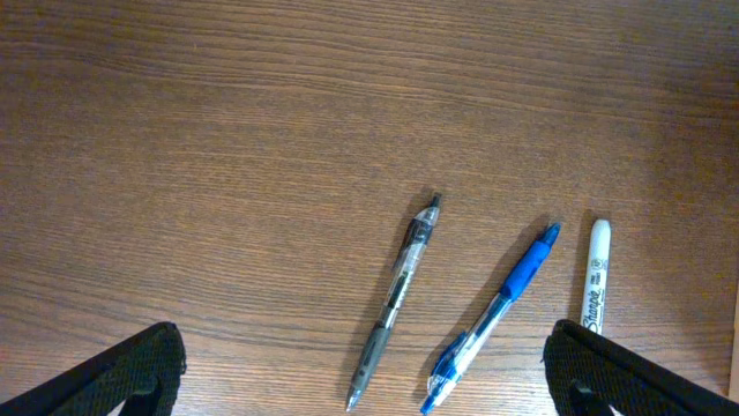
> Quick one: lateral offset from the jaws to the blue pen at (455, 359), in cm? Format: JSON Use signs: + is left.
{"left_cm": -5.3}
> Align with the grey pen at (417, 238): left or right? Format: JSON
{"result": "right"}
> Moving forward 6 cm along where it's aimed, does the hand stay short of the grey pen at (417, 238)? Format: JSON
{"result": true}
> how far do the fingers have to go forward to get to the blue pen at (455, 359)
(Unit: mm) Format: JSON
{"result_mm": 95}
